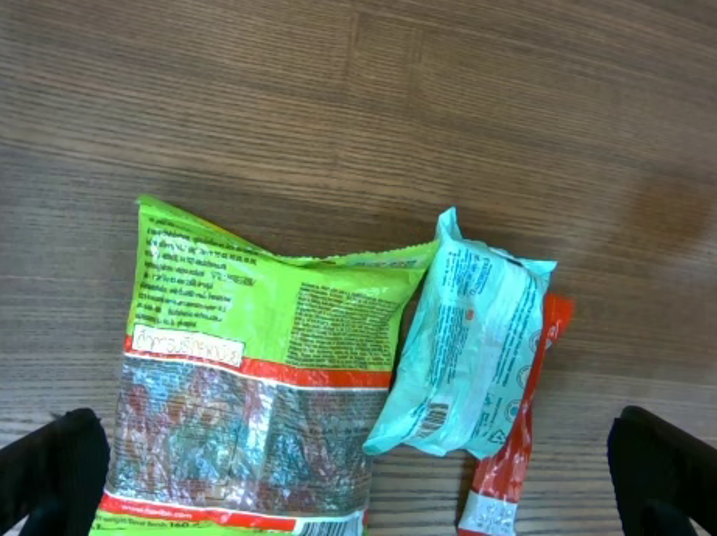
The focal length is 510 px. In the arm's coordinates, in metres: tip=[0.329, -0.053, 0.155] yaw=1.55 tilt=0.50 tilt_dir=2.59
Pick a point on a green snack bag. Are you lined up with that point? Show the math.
Green snack bag: at (260, 341)
Spot straight below the gripper: (277, 320)
Offset right in the picture ≈ -0.008 m
Offset up in the picture ≈ -0.009 m
Picture right, in the arm's axes = (cos(yaw), sin(yaw)) = (cos(1.55), sin(1.55)) = (0.021, 1.000)
Picture up, in the arm's axes = (-sin(yaw), cos(yaw)) = (-1.000, 0.021)
Move = offset right × picture right + offset up × picture up = -0.008 × (0.021, 1.000) + (-0.009) × (-1.000, 0.021) = (0.009, -0.008) m
New position = tip + move = (0.329, -0.053) + (0.009, -0.008) = (0.338, -0.061) m
Length of the move = √(0.009² + (-0.008)²) = 0.012 m
Lined up (within 0.02 m)? 0.012 < 0.02, so yes
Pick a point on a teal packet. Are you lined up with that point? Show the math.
Teal packet: at (450, 410)
Spot straight below the gripper: (277, 320)
Offset right in the picture ≈ 0.084 m
Offset up in the picture ≈ -0.046 m
Picture right, in the arm's axes = (cos(yaw), sin(yaw)) = (cos(1.55), sin(1.55)) = (0.021, 1.000)
Picture up, in the arm's axes = (-sin(yaw), cos(yaw)) = (-1.000, 0.021)
Move = offset right × picture right + offset up × picture up = 0.084 × (0.021, 1.000) + (-0.046) × (-1.000, 0.021) = (0.048, 0.083) m
New position = tip + move = (0.329, -0.053) + (0.048, 0.083) = (0.377, 0.030) m
Length of the move = √(0.048² + 0.083²) = 0.096 m
Lined up (within 0.02 m)? 0.096 ≥ 0.02, so no
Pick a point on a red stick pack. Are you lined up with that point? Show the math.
Red stick pack: at (500, 479)
Spot straight below the gripper: (277, 320)
Offset right in the picture ≈ 0.126 m
Offset up in the picture ≈ -0.096 m
Picture right, in the arm's axes = (cos(yaw), sin(yaw)) = (cos(1.55), sin(1.55)) = (0.021, 1.000)
Picture up, in the arm's axes = (-sin(yaw), cos(yaw)) = (-1.000, 0.021)
Move = offset right × picture right + offset up × picture up = 0.126 × (0.021, 1.000) + (-0.096) × (-1.000, 0.021) = (0.099, 0.124) m
New position = tip + move = (0.329, -0.053) + (0.099, 0.124) = (0.428, 0.071) m
Length of the move = √(0.099² + 0.124²) = 0.159 m
Lined up (within 0.02 m)? 0.159 ≥ 0.02, so no
